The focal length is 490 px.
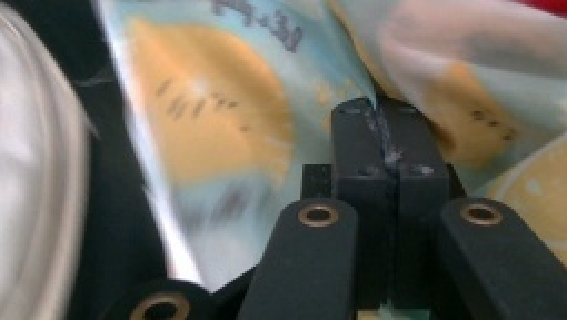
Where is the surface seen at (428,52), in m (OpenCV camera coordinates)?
(0.028, -0.021, 0.089)

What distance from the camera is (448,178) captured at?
0.08 meters

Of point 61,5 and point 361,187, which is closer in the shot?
point 361,187

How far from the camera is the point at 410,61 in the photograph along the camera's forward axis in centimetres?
9.0

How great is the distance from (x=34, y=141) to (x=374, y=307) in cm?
17.0

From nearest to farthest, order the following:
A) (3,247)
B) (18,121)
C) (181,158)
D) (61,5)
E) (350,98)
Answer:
(350,98)
(181,158)
(3,247)
(18,121)
(61,5)

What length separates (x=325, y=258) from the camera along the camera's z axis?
6.5 cm

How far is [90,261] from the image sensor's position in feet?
0.68

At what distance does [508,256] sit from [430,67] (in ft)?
0.13

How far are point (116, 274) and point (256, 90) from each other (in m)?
0.12

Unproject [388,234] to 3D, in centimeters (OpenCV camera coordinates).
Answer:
(1.8, 1.3, 8.3)

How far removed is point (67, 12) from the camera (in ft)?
0.94

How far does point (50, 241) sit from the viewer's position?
197 millimetres

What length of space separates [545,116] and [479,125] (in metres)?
0.01

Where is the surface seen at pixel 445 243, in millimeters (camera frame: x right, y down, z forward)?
(24, 12, 70)

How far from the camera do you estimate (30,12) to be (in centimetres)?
28.3

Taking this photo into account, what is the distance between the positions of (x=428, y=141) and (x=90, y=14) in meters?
0.26

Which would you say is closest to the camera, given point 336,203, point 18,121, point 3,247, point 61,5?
point 336,203

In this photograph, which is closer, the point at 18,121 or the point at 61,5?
the point at 18,121

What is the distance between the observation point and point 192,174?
0.437 feet

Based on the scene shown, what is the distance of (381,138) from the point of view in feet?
0.30

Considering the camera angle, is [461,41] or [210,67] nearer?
[461,41]

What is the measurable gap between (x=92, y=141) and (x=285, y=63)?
0.15m
